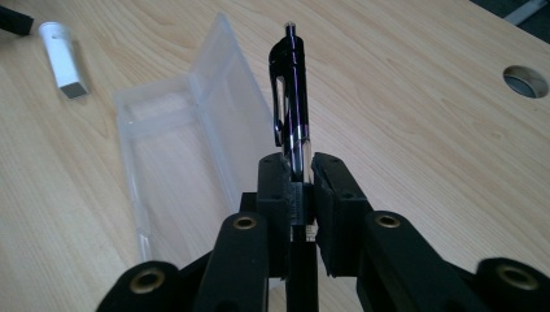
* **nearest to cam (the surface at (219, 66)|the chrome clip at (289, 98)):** The chrome clip at (289, 98)
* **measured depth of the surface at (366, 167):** 26.0 centimetres
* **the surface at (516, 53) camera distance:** 34.3 centimetres
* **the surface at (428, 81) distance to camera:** 31.5 centimetres
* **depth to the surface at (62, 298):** 19.9 centimetres
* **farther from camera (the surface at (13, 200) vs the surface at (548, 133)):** The surface at (548, 133)
